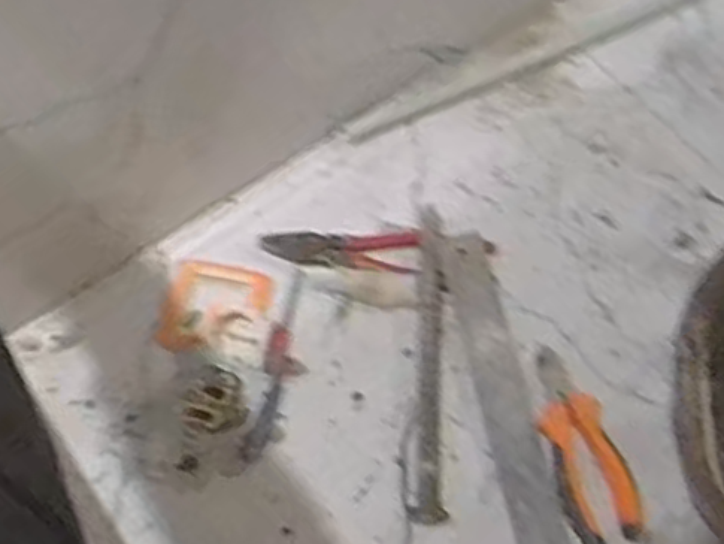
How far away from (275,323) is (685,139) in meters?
0.403

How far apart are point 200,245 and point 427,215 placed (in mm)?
194

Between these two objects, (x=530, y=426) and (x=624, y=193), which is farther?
(x=624, y=193)

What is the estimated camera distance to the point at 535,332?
2.334 feet

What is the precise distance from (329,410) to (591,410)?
201 mm

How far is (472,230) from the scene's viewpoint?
0.755 meters

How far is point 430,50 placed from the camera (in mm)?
806

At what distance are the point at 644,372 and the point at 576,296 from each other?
0.083 metres

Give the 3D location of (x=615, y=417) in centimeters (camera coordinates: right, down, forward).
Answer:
(19.3, 11.0, 67.3)

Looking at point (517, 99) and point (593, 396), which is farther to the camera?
point (517, 99)

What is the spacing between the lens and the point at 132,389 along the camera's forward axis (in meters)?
0.706

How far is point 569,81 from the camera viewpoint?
0.828 m

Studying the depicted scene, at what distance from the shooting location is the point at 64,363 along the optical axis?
2.344ft

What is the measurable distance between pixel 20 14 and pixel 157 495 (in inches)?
13.70

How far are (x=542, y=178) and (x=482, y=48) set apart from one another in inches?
6.05

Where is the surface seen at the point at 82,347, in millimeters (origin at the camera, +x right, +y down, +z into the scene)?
(-225, 61, 727)

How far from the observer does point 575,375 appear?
69.4 cm

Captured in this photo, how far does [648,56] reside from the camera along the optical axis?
83.4 cm

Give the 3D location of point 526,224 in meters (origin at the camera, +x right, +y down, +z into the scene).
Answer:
(0.141, -0.040, 0.764)

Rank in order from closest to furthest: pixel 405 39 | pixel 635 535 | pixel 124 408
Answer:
pixel 635 535
pixel 124 408
pixel 405 39

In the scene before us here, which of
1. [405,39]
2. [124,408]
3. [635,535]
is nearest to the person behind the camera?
[635,535]

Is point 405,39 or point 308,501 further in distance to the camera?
point 405,39

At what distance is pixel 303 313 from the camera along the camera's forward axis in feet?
2.381
